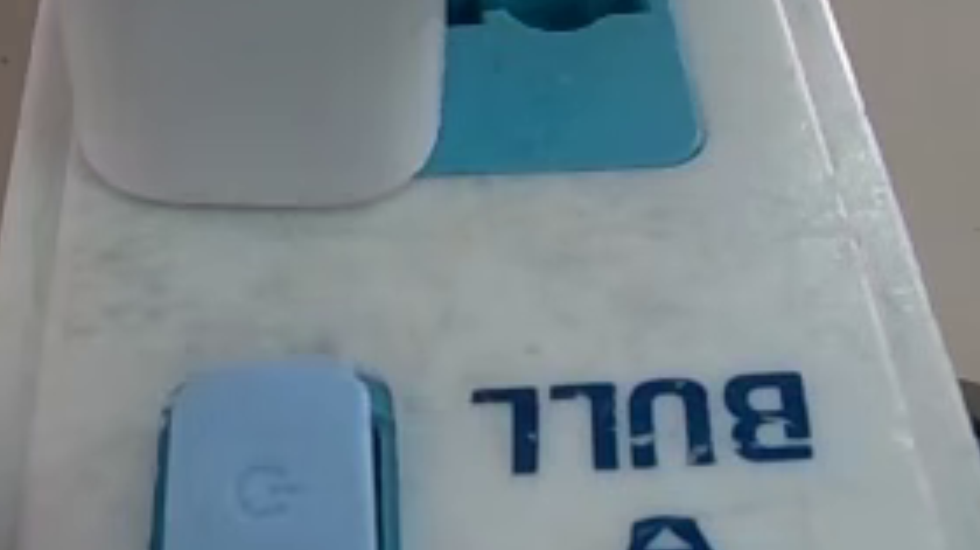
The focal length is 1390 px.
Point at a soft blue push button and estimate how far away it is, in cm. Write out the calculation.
Pixel: (271, 527)
Endpoints: (152, 541), (397, 541)
Apparent size = 397 - 152 = 245 px
True size ≈ 1.3 cm
Depth = focal length * true size / apparent size = 1390 * 1.3 / 245 = 7.4 cm
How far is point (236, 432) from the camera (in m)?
0.076
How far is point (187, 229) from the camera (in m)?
0.088
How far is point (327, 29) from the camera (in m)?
0.081
